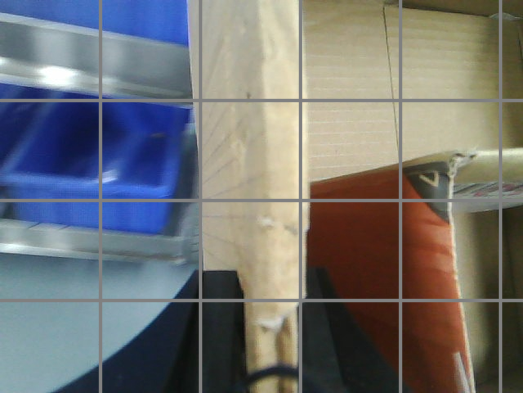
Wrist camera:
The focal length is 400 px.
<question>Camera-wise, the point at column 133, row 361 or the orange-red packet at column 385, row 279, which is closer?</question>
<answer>The point at column 133, row 361.</answer>
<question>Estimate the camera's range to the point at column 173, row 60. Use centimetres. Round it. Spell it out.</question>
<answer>Fifty-eight centimetres.</answer>
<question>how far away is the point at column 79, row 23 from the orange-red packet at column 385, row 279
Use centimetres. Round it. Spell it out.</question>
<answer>Fifty-four centimetres.</answer>
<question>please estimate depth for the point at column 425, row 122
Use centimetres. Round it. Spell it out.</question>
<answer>Thirty-two centimetres.</answer>
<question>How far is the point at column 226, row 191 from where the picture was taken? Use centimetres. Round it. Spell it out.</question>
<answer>Thirteen centimetres.</answer>
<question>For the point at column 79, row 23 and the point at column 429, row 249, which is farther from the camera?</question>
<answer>The point at column 79, row 23.</answer>
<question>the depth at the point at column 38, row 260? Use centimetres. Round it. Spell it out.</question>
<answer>One hundred six centimetres.</answer>
